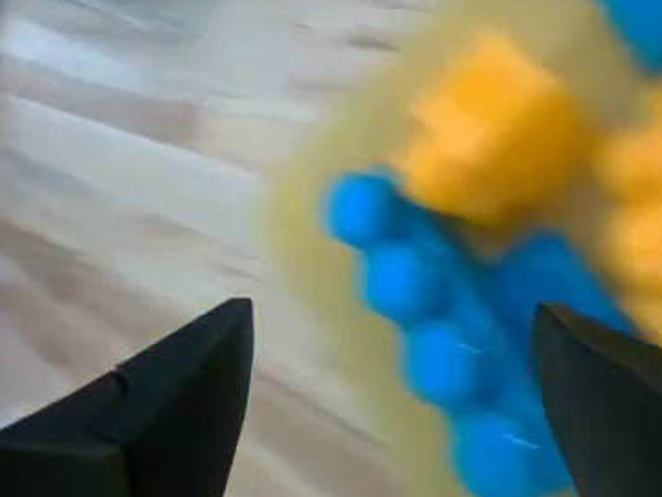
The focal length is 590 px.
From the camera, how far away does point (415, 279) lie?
7.80 inches

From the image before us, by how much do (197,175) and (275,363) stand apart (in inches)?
5.03

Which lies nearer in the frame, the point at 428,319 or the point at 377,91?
the point at 428,319

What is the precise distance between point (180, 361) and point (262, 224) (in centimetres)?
24.6

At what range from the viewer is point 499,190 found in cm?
21.1

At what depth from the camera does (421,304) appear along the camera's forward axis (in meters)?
0.197

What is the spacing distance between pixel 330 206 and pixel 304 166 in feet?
0.308

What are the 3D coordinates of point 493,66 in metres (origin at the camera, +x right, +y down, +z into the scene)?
(0.051, -0.057, 0.182)

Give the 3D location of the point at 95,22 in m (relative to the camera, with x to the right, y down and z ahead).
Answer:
(-0.183, -0.175, 0.453)

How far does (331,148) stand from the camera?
0.301 metres

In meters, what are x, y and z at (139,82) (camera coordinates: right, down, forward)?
(-0.134, -0.115, 0.408)

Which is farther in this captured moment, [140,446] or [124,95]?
[124,95]

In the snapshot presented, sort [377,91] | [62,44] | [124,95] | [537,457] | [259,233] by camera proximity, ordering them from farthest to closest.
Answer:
[62,44] > [124,95] > [259,233] > [377,91] > [537,457]

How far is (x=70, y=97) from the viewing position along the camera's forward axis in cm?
46.0

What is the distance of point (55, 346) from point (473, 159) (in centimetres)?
35.4

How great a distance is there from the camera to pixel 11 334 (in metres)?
0.463

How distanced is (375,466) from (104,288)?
23.1 centimetres

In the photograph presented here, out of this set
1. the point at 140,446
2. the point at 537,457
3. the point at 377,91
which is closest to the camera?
the point at 140,446

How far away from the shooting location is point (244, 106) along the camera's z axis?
343 mm

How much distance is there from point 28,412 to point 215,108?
0.869ft

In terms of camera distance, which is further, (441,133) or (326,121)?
(326,121)

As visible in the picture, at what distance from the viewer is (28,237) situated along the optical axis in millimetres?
469

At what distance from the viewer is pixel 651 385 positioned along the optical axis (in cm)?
7.2
